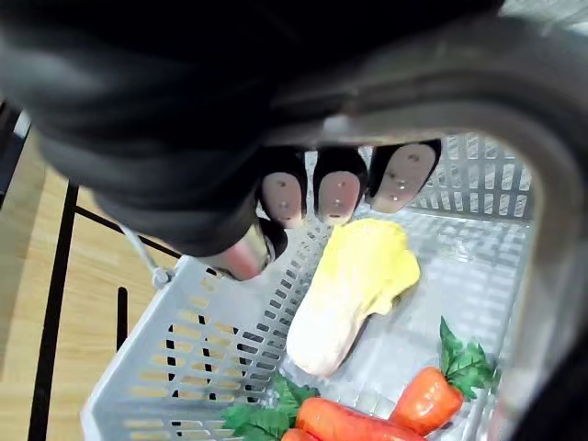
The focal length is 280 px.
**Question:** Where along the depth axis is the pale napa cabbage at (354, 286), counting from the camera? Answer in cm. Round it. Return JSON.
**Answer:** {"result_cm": 28}

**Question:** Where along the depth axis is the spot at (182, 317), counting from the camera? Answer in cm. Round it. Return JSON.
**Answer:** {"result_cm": 23}

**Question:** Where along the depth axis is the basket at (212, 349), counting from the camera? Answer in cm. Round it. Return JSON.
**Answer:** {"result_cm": 25}

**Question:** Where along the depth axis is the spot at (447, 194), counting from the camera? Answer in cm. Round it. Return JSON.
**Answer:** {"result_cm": 27}

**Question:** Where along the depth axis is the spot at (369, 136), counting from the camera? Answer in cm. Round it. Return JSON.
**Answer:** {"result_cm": 7}

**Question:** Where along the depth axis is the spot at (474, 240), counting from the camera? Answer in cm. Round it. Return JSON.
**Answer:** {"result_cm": 26}

